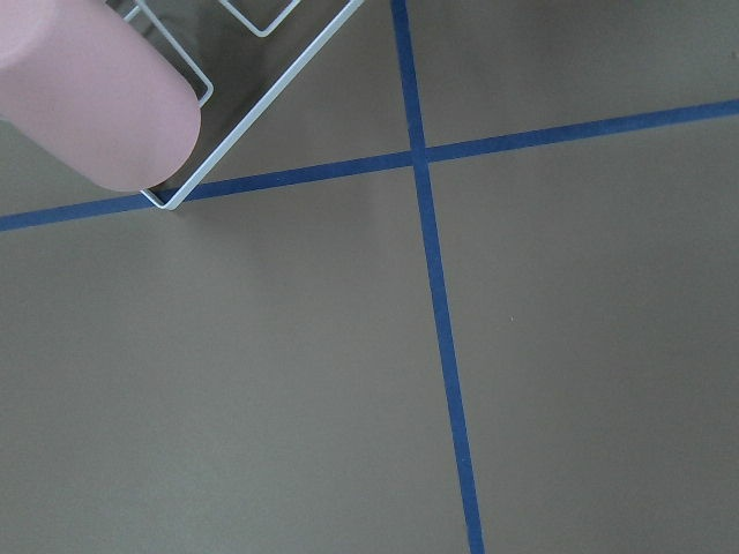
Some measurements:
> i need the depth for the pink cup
223 mm.
